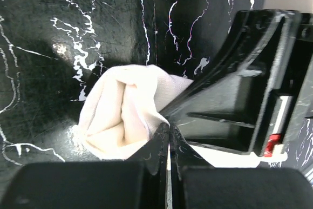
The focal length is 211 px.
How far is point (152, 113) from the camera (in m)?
0.143
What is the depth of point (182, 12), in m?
0.181
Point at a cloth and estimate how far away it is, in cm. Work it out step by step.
Pixel: (121, 114)
Edges: (97, 156), (154, 65)
Size in pixels = sqrt((154 - 97)**2 + (156 - 65)**2) = 107 px
True size ~ 7.7 cm
Distance = focal length * true size / size in pixels = 211 * 7.7 / 107 = 15.2 cm
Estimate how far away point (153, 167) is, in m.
0.075
